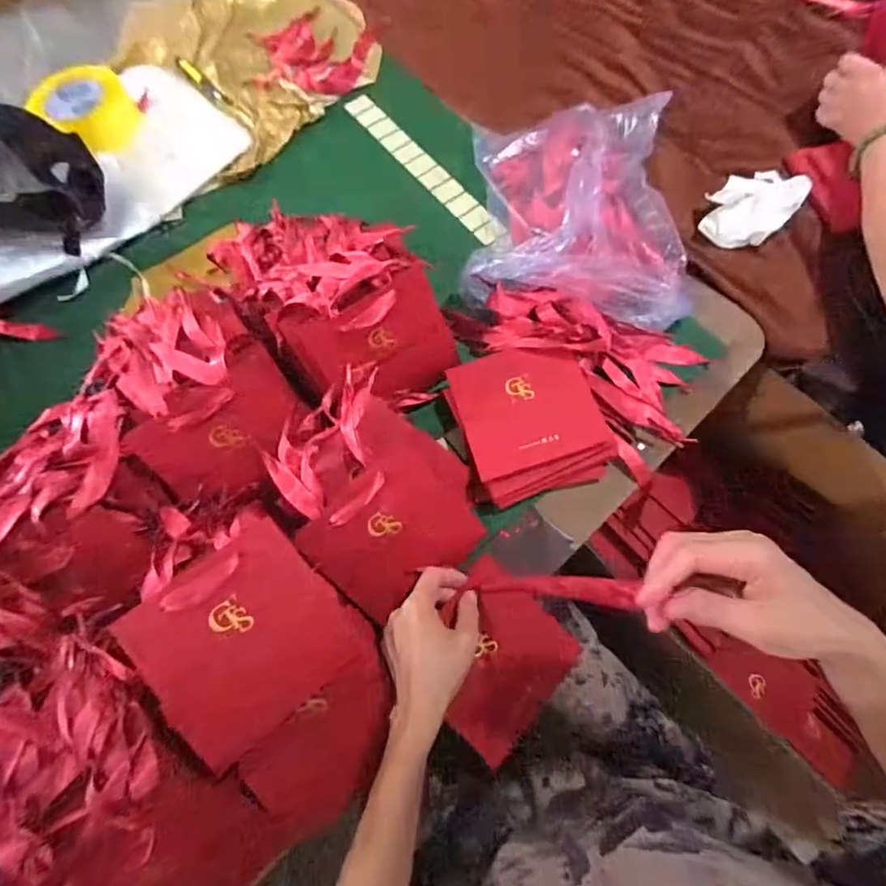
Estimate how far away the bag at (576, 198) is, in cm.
65.1
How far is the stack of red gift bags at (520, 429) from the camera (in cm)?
57.1
